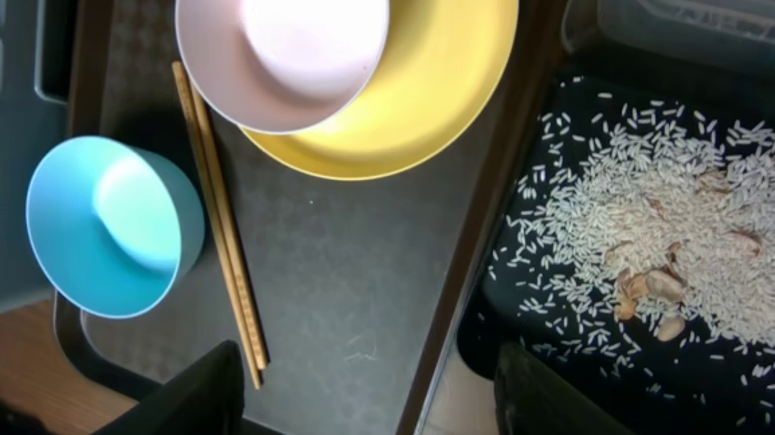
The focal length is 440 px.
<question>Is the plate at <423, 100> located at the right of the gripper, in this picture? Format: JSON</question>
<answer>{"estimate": true}</answer>
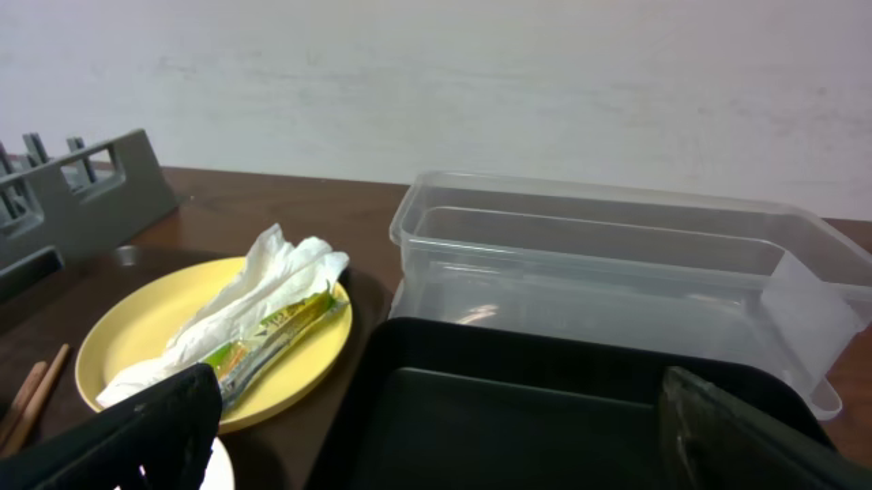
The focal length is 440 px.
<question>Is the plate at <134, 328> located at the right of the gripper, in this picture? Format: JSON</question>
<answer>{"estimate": false}</answer>
